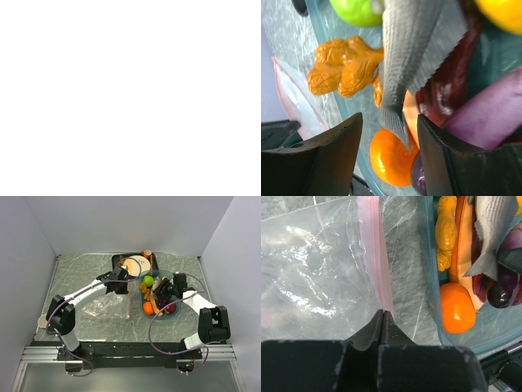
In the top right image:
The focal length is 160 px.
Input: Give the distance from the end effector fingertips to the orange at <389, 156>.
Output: 0.074 m.
